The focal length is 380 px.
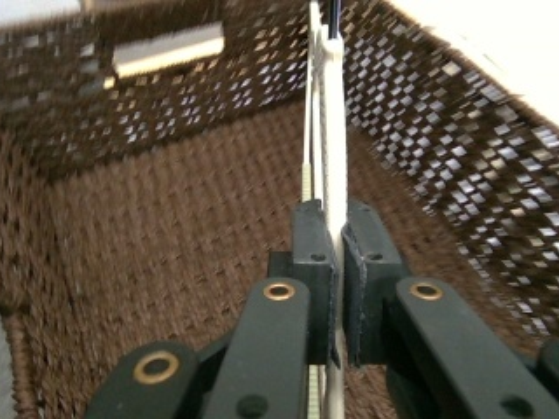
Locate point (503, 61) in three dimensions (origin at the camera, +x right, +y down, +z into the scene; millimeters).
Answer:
(252, -166, 415)

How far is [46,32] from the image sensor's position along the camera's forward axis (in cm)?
22.9

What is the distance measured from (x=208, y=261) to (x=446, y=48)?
0.20m

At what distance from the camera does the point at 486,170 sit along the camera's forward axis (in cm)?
22.2

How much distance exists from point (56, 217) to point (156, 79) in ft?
0.41

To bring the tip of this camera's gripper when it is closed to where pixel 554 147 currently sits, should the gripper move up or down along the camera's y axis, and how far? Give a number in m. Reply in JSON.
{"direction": "up", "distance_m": 0.037}

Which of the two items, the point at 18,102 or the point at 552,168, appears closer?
the point at 552,168

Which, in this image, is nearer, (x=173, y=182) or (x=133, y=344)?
(x=133, y=344)

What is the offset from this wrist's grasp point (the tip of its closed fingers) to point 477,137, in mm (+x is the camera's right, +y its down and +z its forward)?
(103, -50, 104)

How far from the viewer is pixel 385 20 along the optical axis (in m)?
0.25

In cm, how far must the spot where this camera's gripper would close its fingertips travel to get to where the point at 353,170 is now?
20.7

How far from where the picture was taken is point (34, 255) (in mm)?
217

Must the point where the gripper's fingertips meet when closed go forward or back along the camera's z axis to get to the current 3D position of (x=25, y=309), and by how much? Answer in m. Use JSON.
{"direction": "forward", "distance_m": 0.068}

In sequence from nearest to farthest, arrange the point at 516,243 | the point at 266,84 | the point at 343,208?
1. the point at 343,208
2. the point at 516,243
3. the point at 266,84

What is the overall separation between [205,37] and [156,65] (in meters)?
0.04

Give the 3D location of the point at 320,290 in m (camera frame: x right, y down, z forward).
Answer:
(0.009, 0.017, 0.079)

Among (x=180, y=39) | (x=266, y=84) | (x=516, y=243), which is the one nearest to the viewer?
(x=516, y=243)

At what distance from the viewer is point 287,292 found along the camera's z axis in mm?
73

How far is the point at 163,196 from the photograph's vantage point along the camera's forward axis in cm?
29.5

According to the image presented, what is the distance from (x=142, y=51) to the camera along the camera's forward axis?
0.879ft

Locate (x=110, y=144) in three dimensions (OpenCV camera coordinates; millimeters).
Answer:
(-133, -52, 303)

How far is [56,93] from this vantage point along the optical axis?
256 mm

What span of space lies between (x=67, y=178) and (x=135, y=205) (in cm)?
6.2

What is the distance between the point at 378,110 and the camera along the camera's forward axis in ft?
0.98

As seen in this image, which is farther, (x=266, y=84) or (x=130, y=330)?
(x=266, y=84)

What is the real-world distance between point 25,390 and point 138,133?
0.667ft

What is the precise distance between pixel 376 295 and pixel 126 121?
0.892ft
